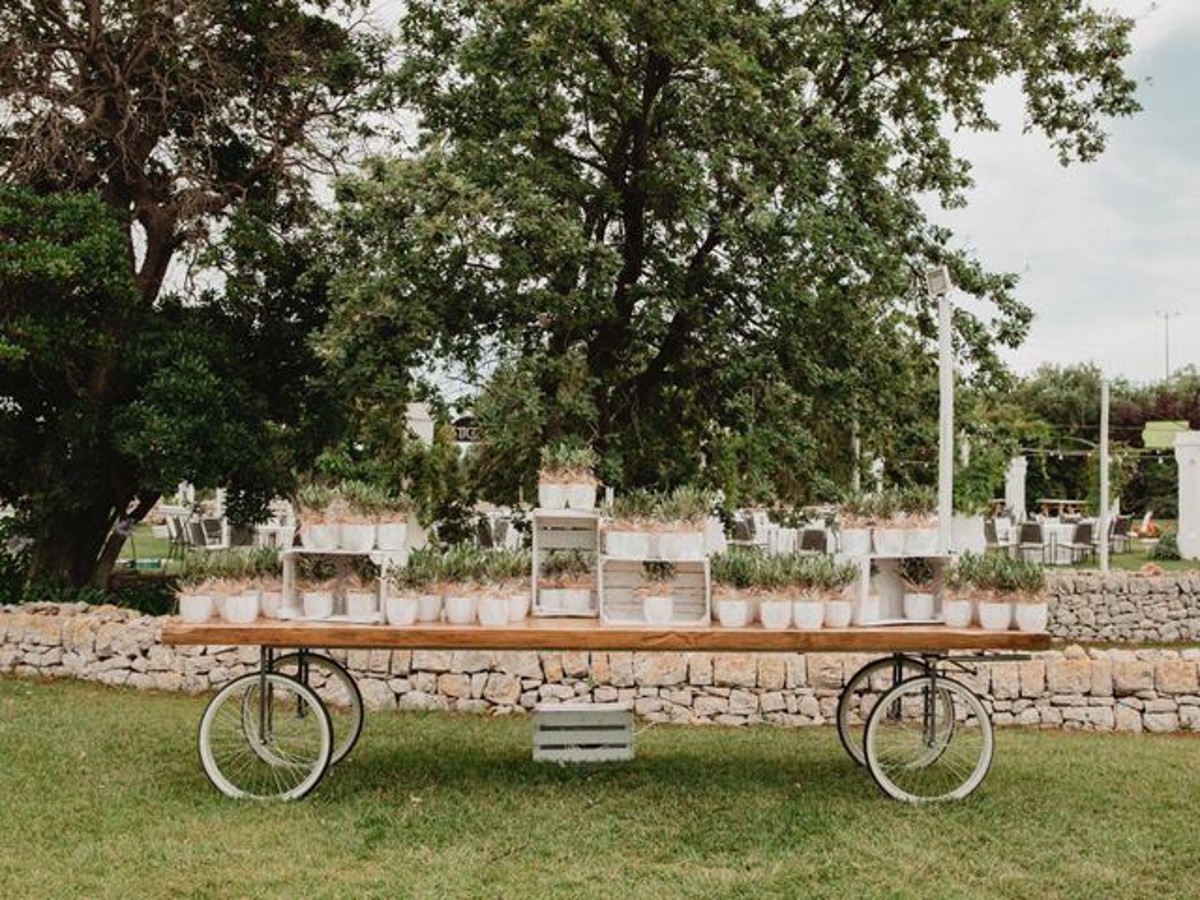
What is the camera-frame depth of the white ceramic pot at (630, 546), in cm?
516.4
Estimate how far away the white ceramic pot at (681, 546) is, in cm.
516.0
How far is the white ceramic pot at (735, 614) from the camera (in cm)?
507.8
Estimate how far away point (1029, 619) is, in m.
4.980
